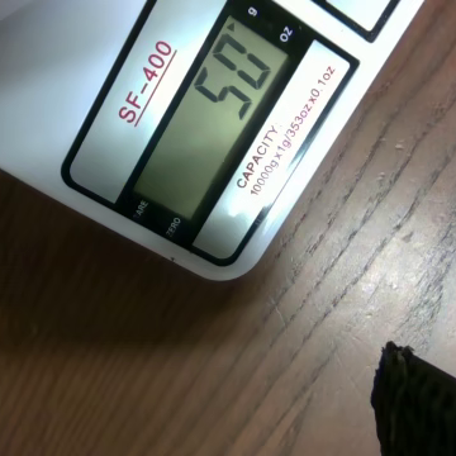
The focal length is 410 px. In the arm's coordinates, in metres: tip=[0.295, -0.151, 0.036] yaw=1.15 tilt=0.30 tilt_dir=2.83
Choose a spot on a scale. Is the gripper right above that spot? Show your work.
Scale: at (162, 108)
Spot straight below the gripper: (188, 303)
Error right in the picture ≈ -0.007 m
Error up in the picture ≈ 0.063 m
Picture right, in the arm's axes = (cos(yaw), sin(yaw)) = (cos(1.15), sin(1.15)) = (0.408, 0.913)
Picture up, in the arm's axes = (-sin(yaw), cos(yaw)) = (-0.913, 0.408)
Move = error right × picture right + error up × picture up = -0.007 × (0.408, 0.913) + 0.063 × (-0.913, 0.408) = (-0.060, 0.019) m
Goal = tip + move = (0.295, -0.151) + (-0.060, 0.019) = (0.235, -0.132) m
Distance to move = √((-0.060)² + 0.019²) = 0.063 m
Lined up (within 0.02 m)? 0.063 ≥ 0.02, so no
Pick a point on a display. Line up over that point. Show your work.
Display: at (243, 62)
Spot straight below the gripper: (188, 303)
Error right in the picture ≈ 0.014 m
Error up in the picture ≈ 0.075 m
Picture right, in the arm's axes = (cos(yaw), sin(yaw)) = (cos(1.15), sin(1.15)) = (0.408, 0.913)
Picture up, in the arm's axes = (-sin(yaw), cos(yaw)) = (-0.913, 0.408)
Move = error right × picture right + error up × picture up = 0.014 × (0.408, 0.913) + 0.075 × (-0.913, 0.408) = (-0.063, 0.043) m
Goal = tip + move = (0.295, -0.151) + (-0.063, 0.043) = (0.232, -0.108) m
Distance to move = √((-0.063)² + 0.043²) = 0.076 m
Lined up before the move (within 0.02 m)? 0.076 ≥ 0.02, so no
